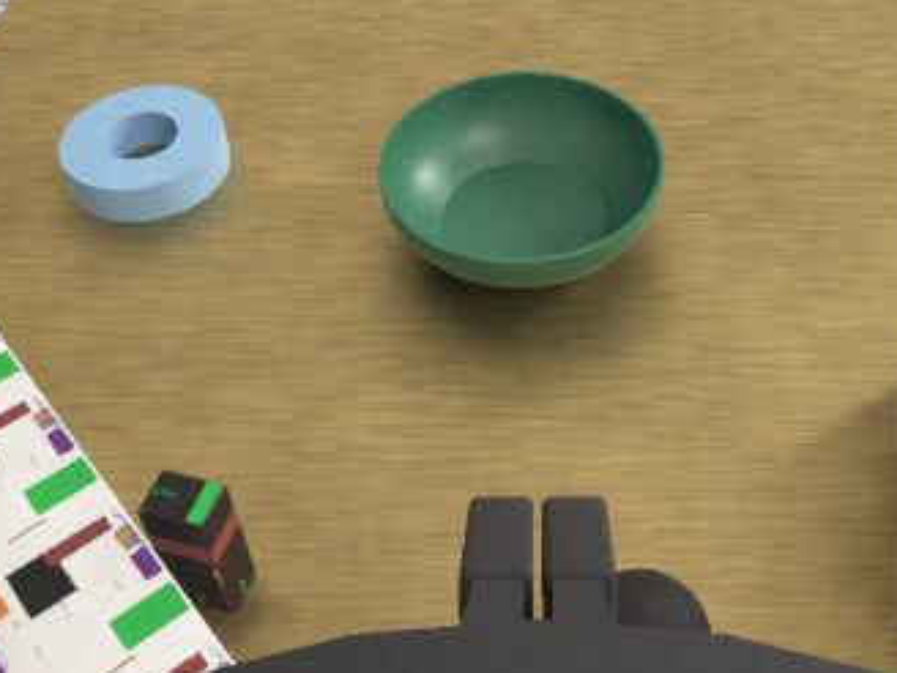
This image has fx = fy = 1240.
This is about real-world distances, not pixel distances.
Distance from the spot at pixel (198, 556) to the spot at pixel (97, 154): 22.3 centimetres
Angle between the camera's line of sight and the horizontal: 49°
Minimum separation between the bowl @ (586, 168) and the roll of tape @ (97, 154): 8.0 centimetres
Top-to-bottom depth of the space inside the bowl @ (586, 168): 3.3 centimetres
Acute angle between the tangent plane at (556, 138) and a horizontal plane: 41°
